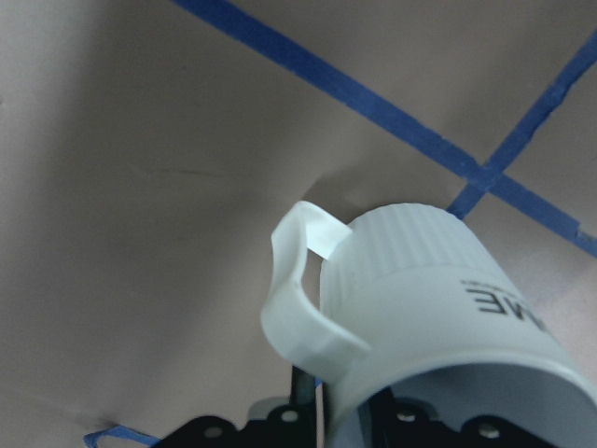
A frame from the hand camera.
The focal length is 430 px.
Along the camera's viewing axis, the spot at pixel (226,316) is 22cm out.
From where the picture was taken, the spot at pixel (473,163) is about 19cm away.
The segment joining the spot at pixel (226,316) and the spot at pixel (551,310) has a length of 17cm.
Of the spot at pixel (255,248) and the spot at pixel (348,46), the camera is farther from the spot at pixel (255,248).
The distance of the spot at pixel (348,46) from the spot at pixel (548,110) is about 9cm.
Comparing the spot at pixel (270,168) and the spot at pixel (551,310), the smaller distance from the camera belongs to the spot at pixel (270,168).
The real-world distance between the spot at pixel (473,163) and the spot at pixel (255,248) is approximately 10cm.
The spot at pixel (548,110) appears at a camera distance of 18cm.
